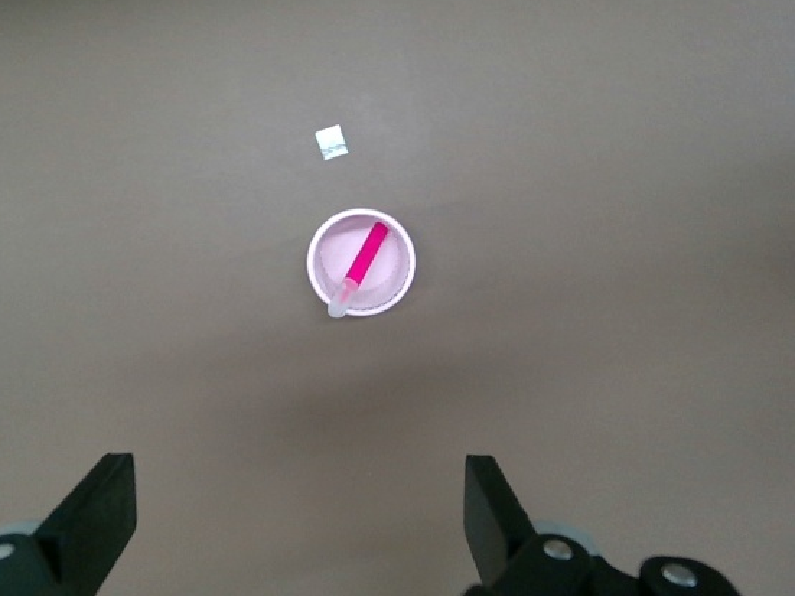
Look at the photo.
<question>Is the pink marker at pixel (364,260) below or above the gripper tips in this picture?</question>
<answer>above</answer>
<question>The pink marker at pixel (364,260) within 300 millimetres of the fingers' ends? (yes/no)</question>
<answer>no</answer>
